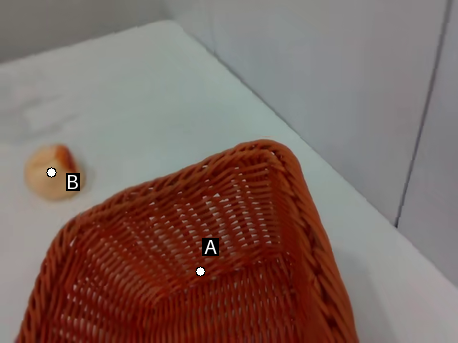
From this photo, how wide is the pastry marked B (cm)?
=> 5.2 cm
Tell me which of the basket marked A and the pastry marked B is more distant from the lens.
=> The pastry
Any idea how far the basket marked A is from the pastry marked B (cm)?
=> 18.4 cm
